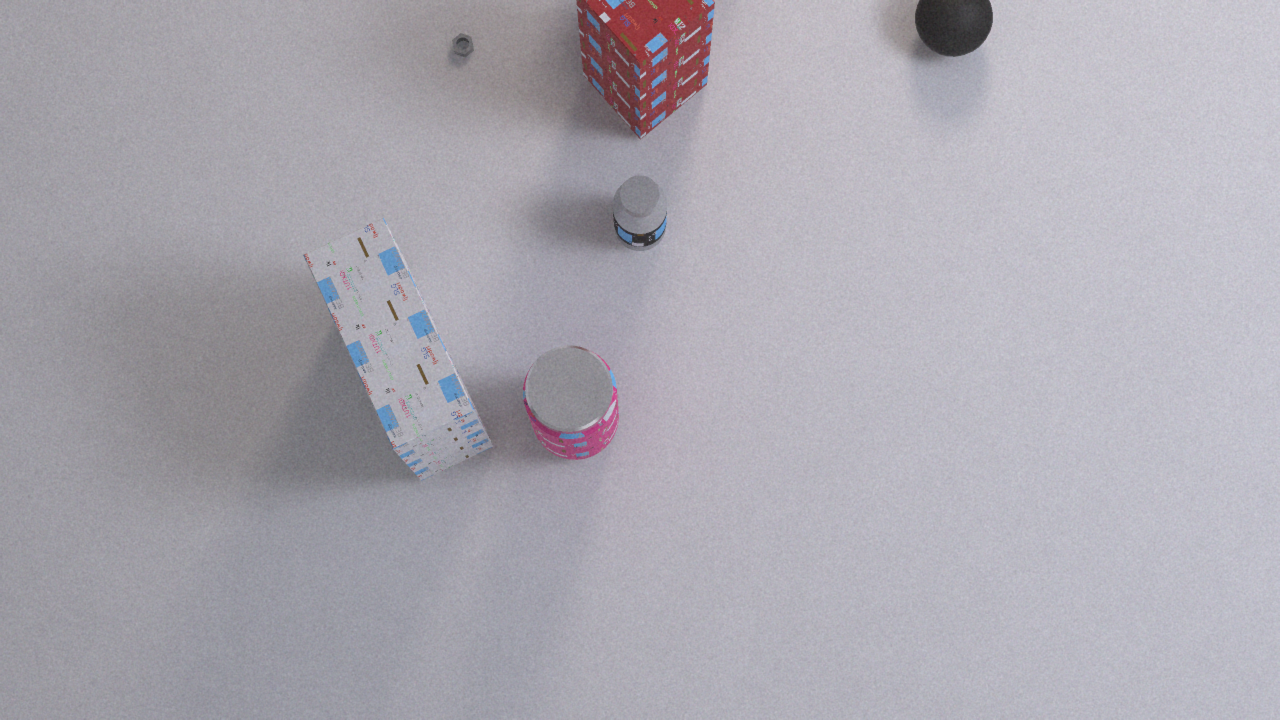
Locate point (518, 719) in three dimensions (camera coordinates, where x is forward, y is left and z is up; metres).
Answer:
(1.647, 0.094, -0.279)

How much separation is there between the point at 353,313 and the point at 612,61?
282 mm

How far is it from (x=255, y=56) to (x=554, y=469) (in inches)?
16.54

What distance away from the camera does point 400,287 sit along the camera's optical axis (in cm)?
150.7

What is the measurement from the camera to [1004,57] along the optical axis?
68.40 inches

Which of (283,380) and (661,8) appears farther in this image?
(283,380)

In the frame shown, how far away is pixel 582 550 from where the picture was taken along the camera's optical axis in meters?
1.669

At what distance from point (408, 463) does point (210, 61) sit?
402mm

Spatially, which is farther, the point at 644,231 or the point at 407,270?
the point at 644,231

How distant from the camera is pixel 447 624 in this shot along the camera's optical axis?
1.660 metres

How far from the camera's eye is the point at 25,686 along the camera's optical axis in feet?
5.421

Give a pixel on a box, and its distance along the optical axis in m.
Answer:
[645,55], 1.529 m

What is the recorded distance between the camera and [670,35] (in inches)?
60.29

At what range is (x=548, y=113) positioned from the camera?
1730 millimetres

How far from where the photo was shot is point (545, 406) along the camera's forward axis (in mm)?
1539

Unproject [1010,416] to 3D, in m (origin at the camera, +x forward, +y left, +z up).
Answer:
(1.687, -0.294, -0.045)

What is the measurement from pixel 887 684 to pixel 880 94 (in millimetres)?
475
